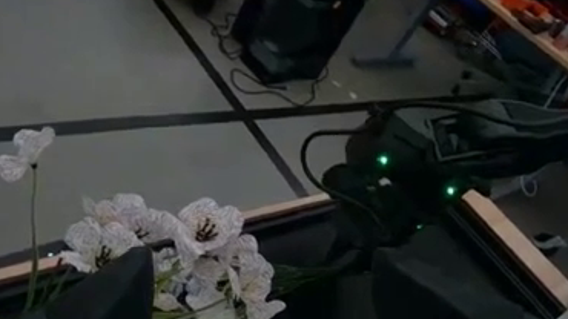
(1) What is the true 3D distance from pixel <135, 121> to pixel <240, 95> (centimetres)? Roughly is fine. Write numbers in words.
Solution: Sixty-eight centimetres.
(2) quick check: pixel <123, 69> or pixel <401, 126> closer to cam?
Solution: Pixel <401, 126>.
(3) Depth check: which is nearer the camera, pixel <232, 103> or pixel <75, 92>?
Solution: Pixel <75, 92>.
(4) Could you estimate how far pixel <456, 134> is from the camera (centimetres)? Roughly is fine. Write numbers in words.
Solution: Fifty-three centimetres.
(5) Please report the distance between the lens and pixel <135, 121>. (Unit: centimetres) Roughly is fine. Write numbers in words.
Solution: Two hundred six centimetres.
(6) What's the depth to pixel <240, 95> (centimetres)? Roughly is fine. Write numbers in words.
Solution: Two hundred sixty centimetres.
